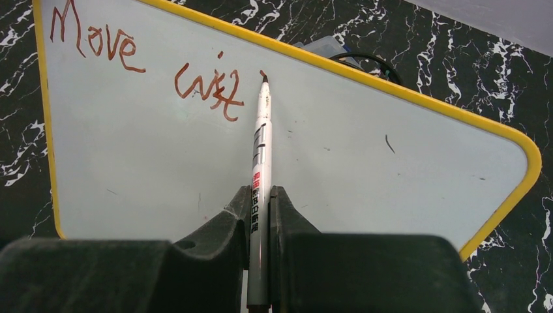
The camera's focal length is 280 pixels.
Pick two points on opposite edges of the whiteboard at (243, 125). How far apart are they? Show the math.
Real size ~ 34.5 cm
Edge pixels: (45, 116), (528, 139)
Apparent size = sqrt((528 - 45)**2 + (139 - 116)**2) = 484 px
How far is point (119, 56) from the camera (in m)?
0.194
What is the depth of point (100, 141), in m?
0.234
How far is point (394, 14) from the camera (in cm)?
54.8
